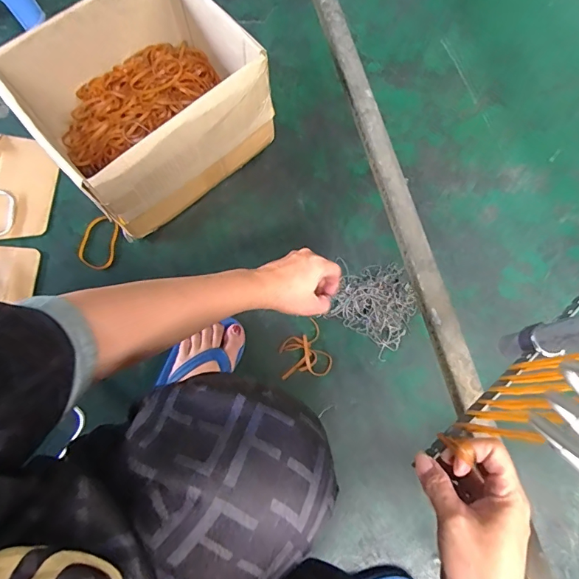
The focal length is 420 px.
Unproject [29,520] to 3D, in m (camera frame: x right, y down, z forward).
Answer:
(-0.117, 0.104, 0.195)

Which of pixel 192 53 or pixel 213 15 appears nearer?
pixel 213 15

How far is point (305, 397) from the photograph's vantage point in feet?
2.12

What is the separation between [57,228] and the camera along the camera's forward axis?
71.8 centimetres

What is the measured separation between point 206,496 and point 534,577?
1.334 ft

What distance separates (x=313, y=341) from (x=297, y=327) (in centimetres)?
3.3

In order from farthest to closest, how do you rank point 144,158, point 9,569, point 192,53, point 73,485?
1. point 192,53
2. point 144,158
3. point 73,485
4. point 9,569

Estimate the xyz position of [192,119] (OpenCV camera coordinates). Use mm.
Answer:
(-132, -230, 556)

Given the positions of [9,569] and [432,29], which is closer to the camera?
[9,569]

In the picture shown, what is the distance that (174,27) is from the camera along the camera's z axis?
742 millimetres

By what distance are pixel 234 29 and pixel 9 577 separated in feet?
2.13

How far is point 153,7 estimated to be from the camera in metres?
0.69

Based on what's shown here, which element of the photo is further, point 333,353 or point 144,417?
point 333,353

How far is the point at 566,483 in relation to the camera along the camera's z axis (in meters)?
0.61

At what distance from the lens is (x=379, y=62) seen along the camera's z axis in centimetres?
82.7

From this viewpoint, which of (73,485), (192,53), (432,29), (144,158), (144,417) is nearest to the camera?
(73,485)

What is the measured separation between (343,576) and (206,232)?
0.55m

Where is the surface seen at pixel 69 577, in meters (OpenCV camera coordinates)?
(-0.086, 0.112, 0.169)

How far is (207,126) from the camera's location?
584 mm

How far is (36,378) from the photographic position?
25.5 cm

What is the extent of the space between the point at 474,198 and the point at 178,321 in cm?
58.0

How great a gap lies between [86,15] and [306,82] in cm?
38.7

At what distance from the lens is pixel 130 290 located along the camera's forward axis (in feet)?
1.29
